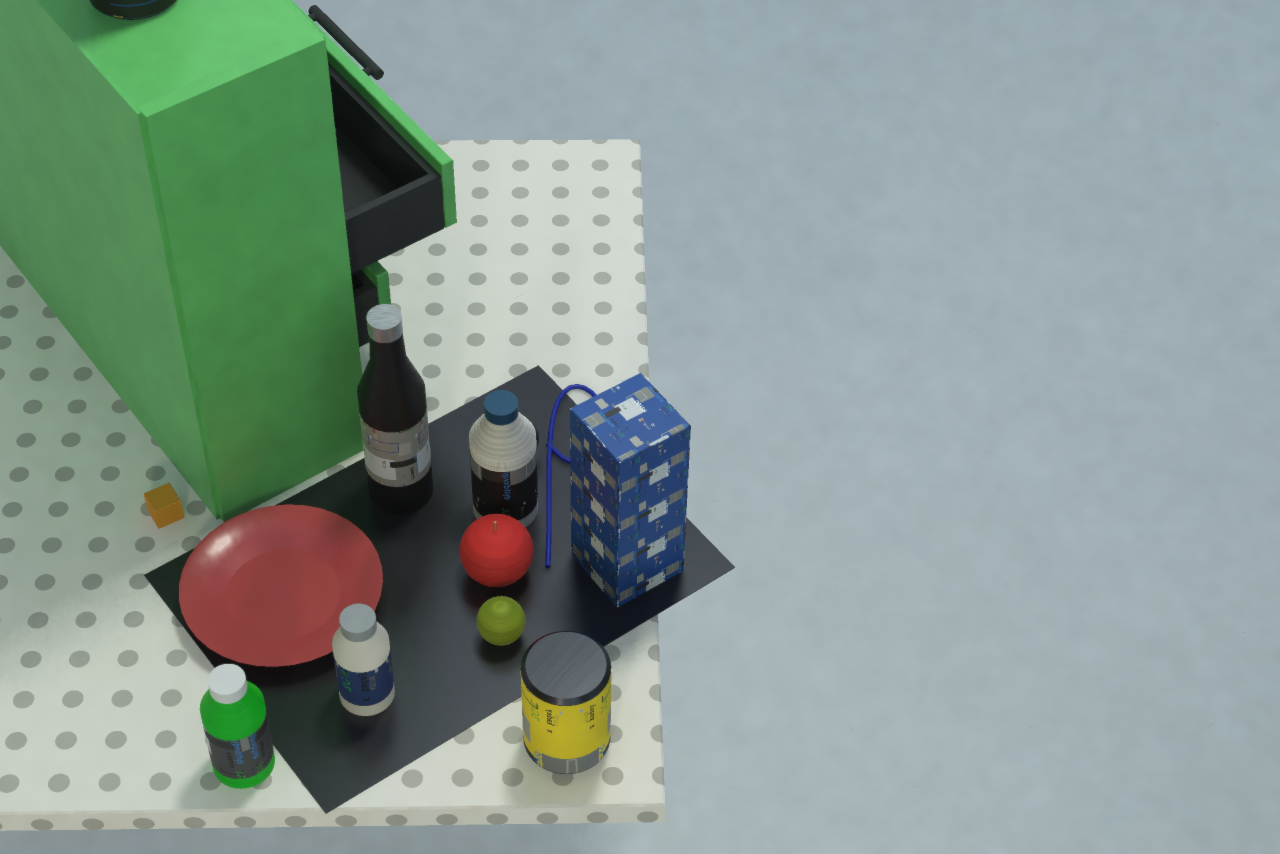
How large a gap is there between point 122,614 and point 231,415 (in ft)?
0.667

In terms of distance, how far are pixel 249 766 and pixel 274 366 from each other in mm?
350

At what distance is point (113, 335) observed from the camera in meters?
2.094

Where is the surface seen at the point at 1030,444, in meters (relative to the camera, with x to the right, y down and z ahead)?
(0.556, 0.025, 3.246)

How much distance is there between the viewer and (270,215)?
186.7 centimetres

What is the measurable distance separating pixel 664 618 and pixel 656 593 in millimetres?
1000

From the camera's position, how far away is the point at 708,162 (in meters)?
3.624

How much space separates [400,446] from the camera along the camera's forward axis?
202.3 cm

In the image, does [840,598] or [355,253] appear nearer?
[355,253]

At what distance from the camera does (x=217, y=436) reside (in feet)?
6.568

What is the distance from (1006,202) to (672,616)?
0.968 metres

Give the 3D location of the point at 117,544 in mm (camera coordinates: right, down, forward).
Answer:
(-474, 107, 2067)

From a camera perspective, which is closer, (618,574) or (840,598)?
(618,574)

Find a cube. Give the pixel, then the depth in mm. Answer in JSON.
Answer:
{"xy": [164, 505], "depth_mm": 2065}

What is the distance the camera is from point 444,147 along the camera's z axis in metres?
2.425

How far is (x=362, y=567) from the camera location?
2035mm

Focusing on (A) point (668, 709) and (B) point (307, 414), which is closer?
(B) point (307, 414)

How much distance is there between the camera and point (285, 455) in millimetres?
2078

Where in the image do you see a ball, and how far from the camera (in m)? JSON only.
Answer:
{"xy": [501, 620], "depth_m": 1.969}
